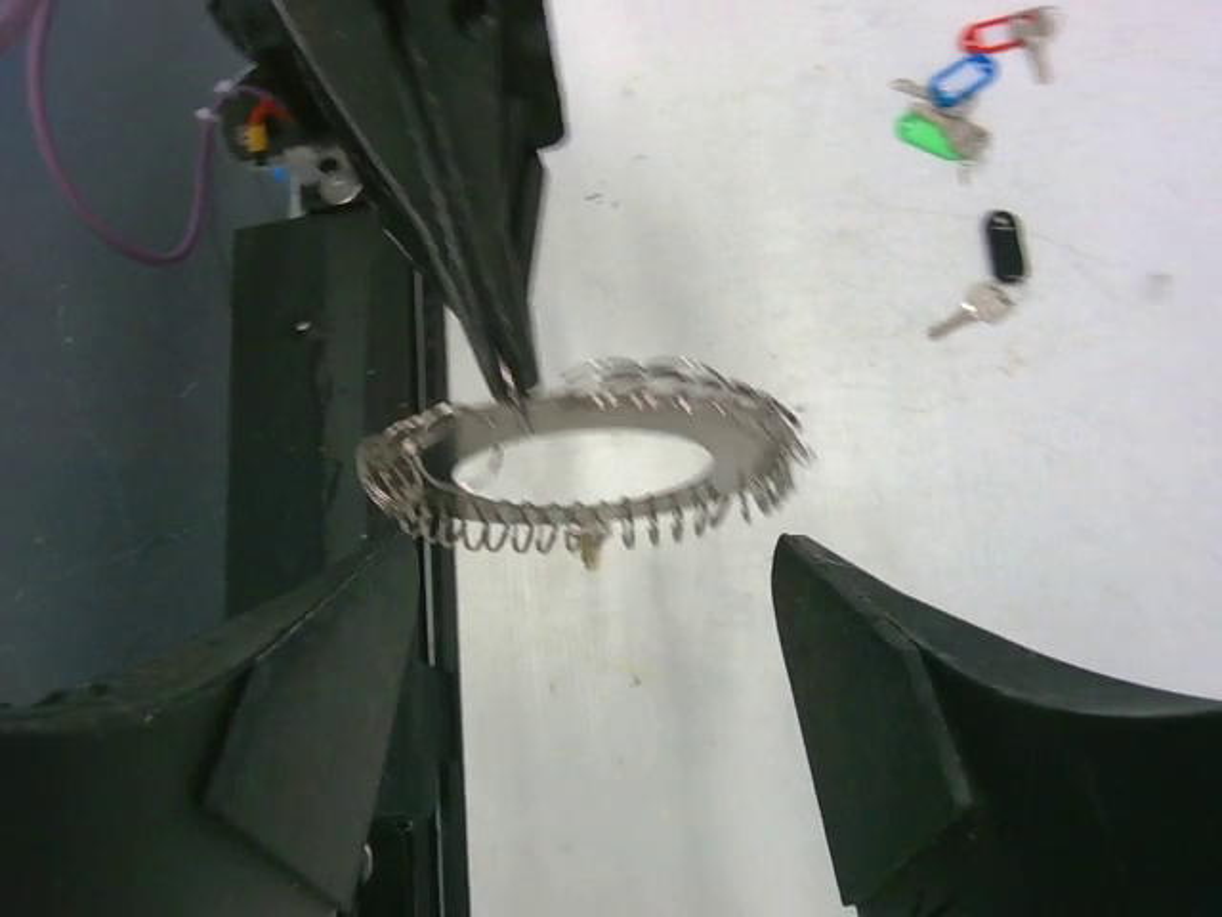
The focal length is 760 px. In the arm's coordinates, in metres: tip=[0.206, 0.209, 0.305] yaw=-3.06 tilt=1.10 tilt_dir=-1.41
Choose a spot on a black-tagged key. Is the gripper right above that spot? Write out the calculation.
Black-tagged key: at (1003, 230)
Spot straight below the gripper: (675, 601)
Gap right in the picture: about 0.205 m
Gap up in the picture: about 0.224 m
Picture right, in the arm's axes = (cos(yaw), sin(yaw)) = (cos(-3.06), sin(-3.06)) = (-0.997, -0.082)
Picture up, in the arm's axes = (-sin(yaw), cos(yaw)) = (0.082, -0.997)
Move = gap right * picture right + gap up * picture up = 0.205 * (-0.997, -0.082) + 0.224 * (0.082, -0.997) = (-0.186, -0.240) m
New position = tip + move = (0.206, 0.209) + (-0.186, -0.240) = (0.020, -0.031) m
Distance to move = sqrt((-0.186)^2 + (-0.240)^2) = 0.304 m
Lined up (within 0.02 m)? 0.304 >= 0.02, so no
